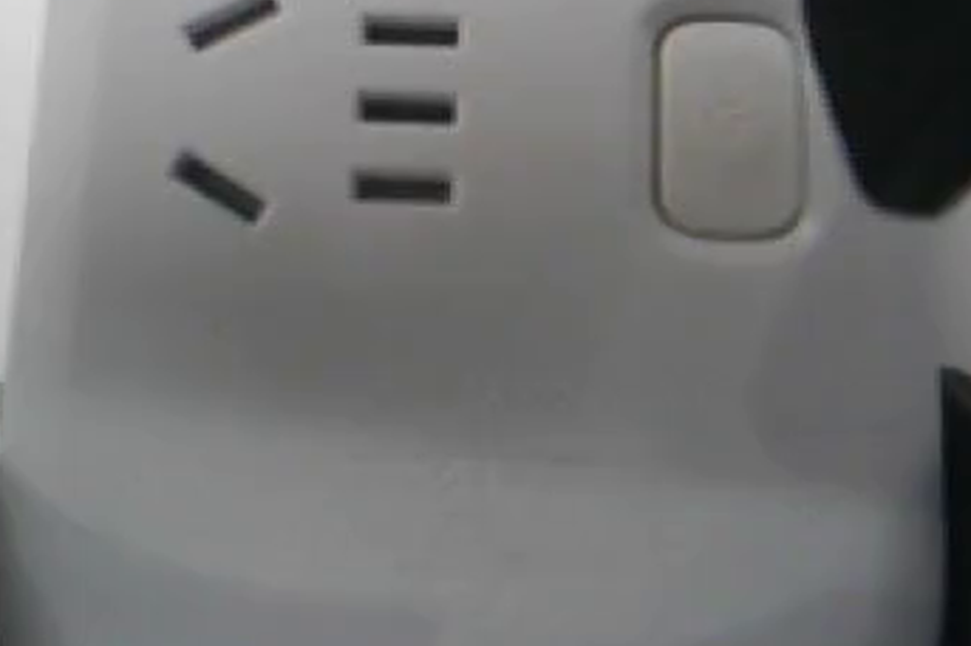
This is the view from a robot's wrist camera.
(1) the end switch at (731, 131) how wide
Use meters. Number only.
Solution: 0.011
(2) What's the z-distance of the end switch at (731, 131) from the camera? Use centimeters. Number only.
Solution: 10.3
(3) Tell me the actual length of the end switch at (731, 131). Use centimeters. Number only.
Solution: 1.7
